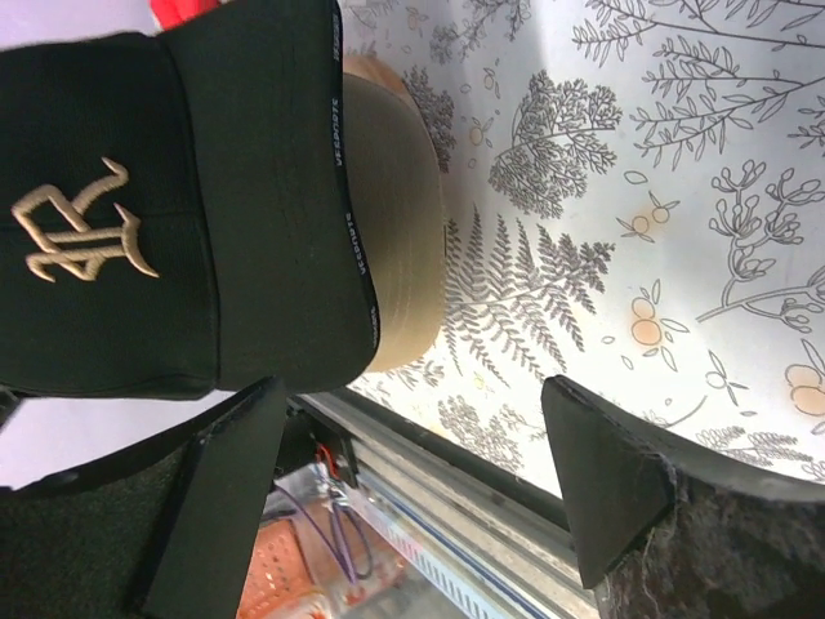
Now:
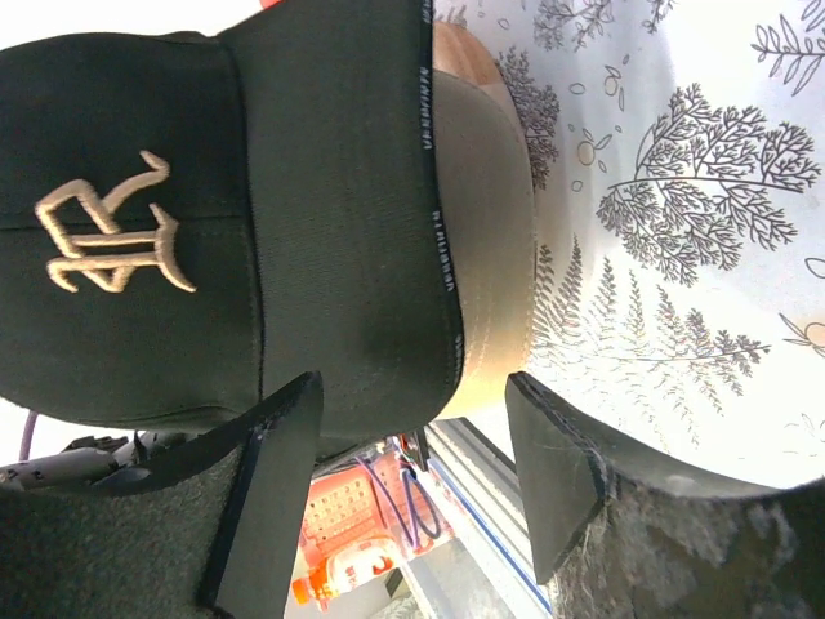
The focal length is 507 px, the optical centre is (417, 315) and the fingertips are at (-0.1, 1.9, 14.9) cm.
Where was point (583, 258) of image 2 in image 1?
[481, 221]
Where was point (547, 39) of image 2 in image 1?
[440, 56]
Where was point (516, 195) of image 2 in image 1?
[426, 184]
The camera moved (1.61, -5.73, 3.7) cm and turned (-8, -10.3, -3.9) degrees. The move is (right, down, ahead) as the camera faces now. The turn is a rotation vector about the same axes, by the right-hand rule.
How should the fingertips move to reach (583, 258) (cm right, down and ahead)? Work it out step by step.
Match in image 1: (481, 221)
Lens distortion: small
With the camera's turn undone = (481, 221) rotated by (8, 10.3, 3.9) degrees = (591, 148)
Parallax in y = 148 - 258 = -110 px
Pixels from centre = 148 - 315 = -167 px
Depth = (focal length * move down - pixels from centre * move ahead) / parallax = (507 * (-5.73) - (-167) * 3.7) / (-110) = (-2905.11 - (-617.9)) / (-110) = -2287.21 / (-110) = 20.8 cm
Right of the camera = (x - centre x) * depth / focal length = (583 - 417) * 20.8 / 507 = 6.8 cm
Down from the camera = (y - centre y) * depth / focal length = (258 - 315) * 20.8 / 507 = -2.3 cm
From the fingertips = (right, down, depth) - fingertips = (6.8, -2.3, 20.8) - (-0.1, 1.9, 14.9) = (6.9, -4.2, 5.9) cm
Is that point where the fingertips would close? no
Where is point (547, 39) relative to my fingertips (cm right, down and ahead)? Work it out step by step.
Match in image 1: (440, 56)
Lens distortion: small
With the camera's turn undone = (440, 56) rotated by (8, 10.3, 3.9) degrees = (562, -45)
Parallax in y = -45 - 39 = -84 px
Pixels from centre = -45 - 315 = -360 px
Depth = (focal length * move down - pixels from centre * move ahead) / parallax = (507 * (-5.73) - (-360) * 3.7) / (-84) = (-2905.11 - (-1332)) / (-84) = -1573.11 / (-84) = 18.7 cm
Right of the camera ~ 4.9 cm
Down from the camera ~ -10.3 cm
From the fingertips = (right, down, depth) - fingertips = (4.9, -10.3, 18.7) - (-0.1, 1.9, 14.9) = (5.0, -12.2, 3.8) cm
Is that point where the fingertips would close? no
